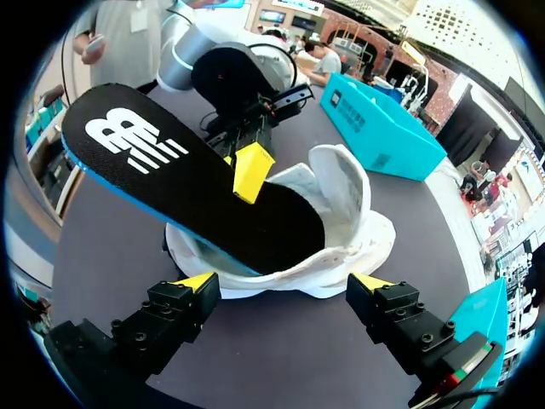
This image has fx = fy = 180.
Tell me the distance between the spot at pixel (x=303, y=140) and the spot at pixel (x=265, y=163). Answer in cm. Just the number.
29.7

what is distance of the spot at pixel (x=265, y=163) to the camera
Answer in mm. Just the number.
131

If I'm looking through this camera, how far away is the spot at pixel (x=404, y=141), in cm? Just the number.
31.5

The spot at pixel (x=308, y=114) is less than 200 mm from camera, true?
no

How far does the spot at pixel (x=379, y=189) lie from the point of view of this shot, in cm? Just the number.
36.6

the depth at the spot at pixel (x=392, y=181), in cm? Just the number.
40.3

